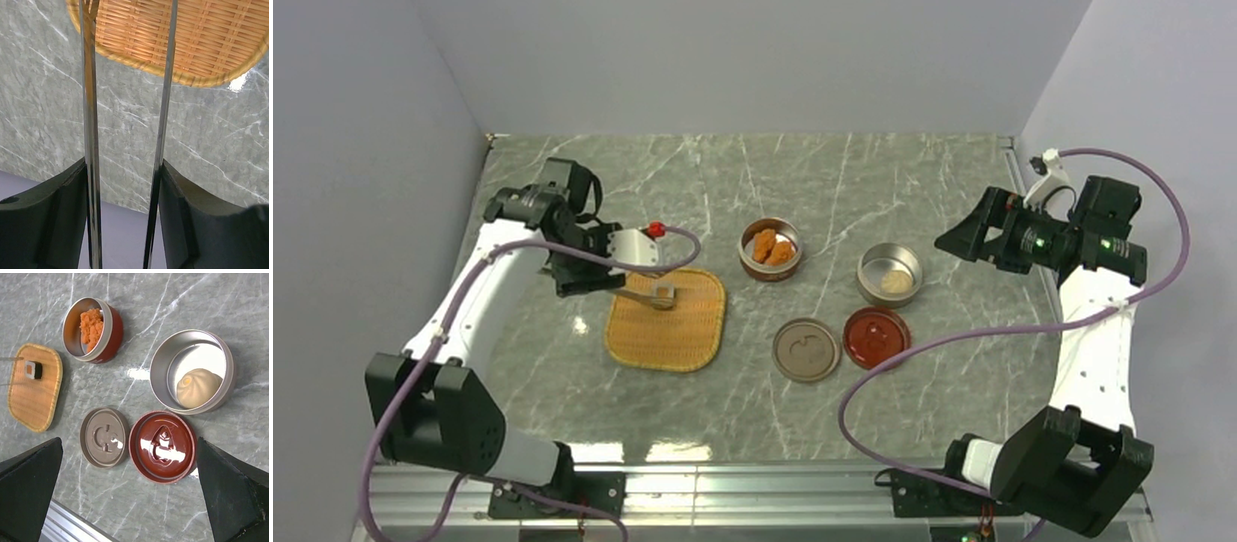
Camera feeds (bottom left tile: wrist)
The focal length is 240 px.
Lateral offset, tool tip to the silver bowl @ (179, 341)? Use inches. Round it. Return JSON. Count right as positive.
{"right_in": 3}
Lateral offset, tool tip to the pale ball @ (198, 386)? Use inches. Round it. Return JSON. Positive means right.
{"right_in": 3}
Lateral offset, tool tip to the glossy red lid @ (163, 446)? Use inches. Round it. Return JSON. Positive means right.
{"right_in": 2}
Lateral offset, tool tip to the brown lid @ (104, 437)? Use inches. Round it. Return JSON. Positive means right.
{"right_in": -2}
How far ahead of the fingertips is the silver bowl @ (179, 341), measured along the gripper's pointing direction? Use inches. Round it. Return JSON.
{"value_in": 9}
